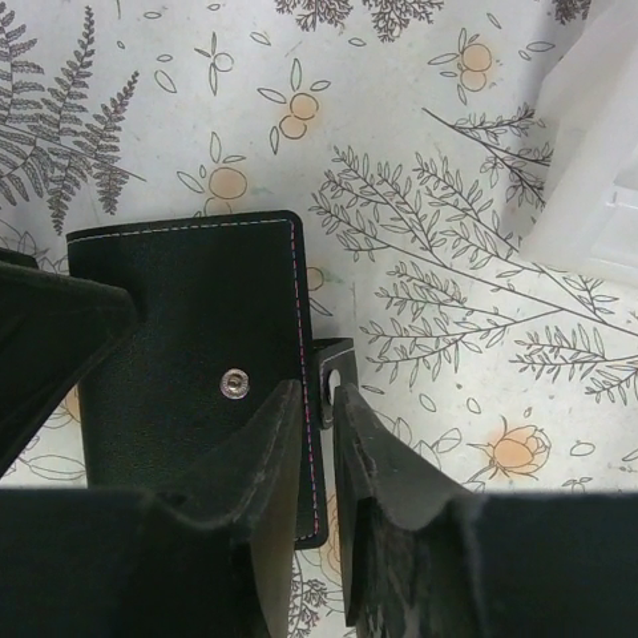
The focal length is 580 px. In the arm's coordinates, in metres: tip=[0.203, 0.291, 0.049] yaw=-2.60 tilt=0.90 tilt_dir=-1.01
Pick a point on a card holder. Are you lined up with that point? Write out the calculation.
Card holder: pixel (189, 306)
Spot straight below the gripper: (319, 388)
Offset right in the picture ≈ -0.040 m
Offset up in the picture ≈ 0.025 m
Picture right, in the arm's axes = (cos(yaw), sin(yaw)) = (cos(-2.60), sin(-2.60)) = (-0.857, -0.516)
Picture up, in the arm's axes = (-sin(yaw), cos(yaw)) = (0.516, -0.857)
Move = offset right · picture right + offset up · picture up = -0.040 · (-0.857, -0.516) + 0.025 · (0.516, -0.857) = (0.047, -0.001) m
Goal = tip + move = (0.203, 0.291) + (0.047, -0.001) = (0.250, 0.290) m
Length of the move = √(0.047² + (-0.001)²) = 0.047 m
Lined up (within 0.02 m)? 0.047 ≥ 0.02, so no
